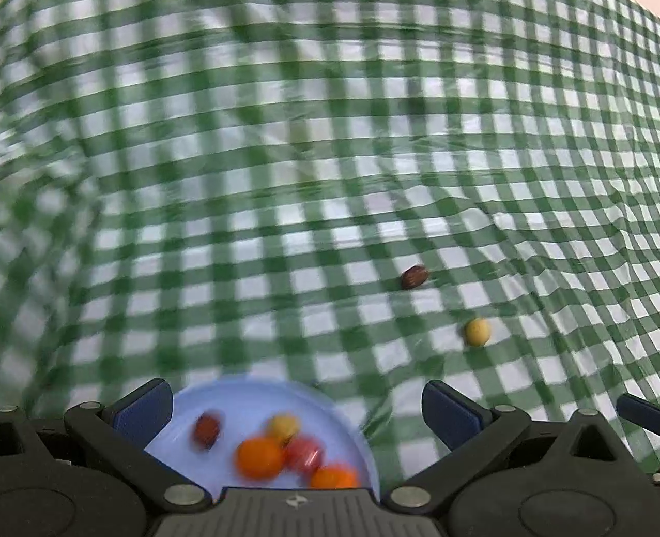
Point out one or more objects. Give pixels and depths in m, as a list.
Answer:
- checked tablecloth (311, 151): 0.501 m
- blue plate (358, 449): 0.268 m

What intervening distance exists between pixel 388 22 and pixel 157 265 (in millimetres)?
451

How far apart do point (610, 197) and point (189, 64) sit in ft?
2.275

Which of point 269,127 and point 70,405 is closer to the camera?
point 70,405

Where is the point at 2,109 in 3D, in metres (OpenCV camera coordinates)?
(-0.444, -0.232, 0.350)

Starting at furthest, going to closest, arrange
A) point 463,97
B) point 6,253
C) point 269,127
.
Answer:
point 463,97, point 269,127, point 6,253

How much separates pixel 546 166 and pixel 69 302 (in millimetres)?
710

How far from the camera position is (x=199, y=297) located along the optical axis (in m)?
0.391

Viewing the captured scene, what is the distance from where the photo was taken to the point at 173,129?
0.447 m

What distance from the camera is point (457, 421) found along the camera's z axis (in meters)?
0.109

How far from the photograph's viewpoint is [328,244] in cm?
45.9

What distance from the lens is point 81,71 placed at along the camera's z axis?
37.1 centimetres

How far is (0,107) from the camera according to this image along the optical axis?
0.347m

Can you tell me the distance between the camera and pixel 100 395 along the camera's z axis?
0.962 ft

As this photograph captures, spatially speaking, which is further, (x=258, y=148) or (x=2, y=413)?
(x=258, y=148)

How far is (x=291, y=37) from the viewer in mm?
441

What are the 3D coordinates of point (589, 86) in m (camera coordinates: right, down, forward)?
(0.500, -0.349, 0.546)

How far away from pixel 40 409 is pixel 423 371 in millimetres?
365
